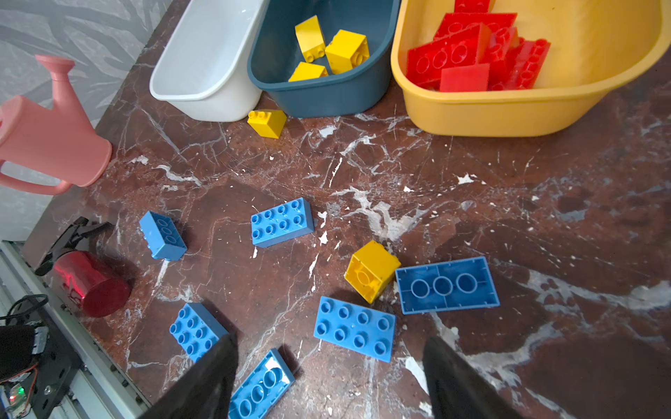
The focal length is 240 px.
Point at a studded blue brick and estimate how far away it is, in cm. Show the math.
Pixel: (283, 223)
Opposite edges: (252, 232), (311, 213)
Span in pixels = sqrt((311 - 252)^2 + (232 - 213)^2) = 62 px
True span ≈ 6.5 cm
Distance = focal length * true span / span in pixels = 240 * 6.5 / 62 = 25.2 cm
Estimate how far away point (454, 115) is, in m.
0.191
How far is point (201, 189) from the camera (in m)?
0.331
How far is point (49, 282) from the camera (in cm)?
39.6
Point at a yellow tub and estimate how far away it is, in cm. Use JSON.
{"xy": [606, 51], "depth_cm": 18.3}
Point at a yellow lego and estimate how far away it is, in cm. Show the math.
Pixel: (371, 268)
Opposite edges: (355, 288), (386, 250)
Span in pixels = sqrt((386 - 355)^2 + (288 - 250)^2) = 49 px
True span ≈ 4.1 cm
Distance = focal length * true span / span in pixels = 240 * 4.1 / 49 = 20.1 cm
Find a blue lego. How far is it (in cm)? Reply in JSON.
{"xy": [446, 285], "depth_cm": 17.7}
